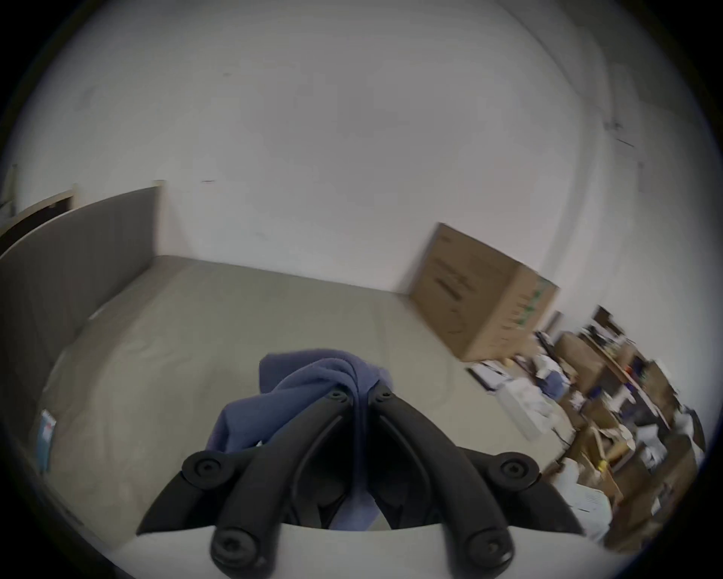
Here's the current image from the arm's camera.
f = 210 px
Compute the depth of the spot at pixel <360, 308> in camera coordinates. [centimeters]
It's roughly 100.4cm from the lens.
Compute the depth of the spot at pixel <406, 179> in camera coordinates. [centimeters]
It's roughly 99.3cm from the lens.
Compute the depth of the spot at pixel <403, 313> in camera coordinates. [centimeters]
It's roughly 109.2cm from the lens.
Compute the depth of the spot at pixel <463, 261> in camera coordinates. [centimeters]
It's roughly 94.9cm from the lens.
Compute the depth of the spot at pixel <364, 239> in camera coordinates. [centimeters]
It's roughly 110.1cm from the lens.
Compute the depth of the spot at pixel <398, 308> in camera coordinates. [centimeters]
It's roughly 114.1cm from the lens.
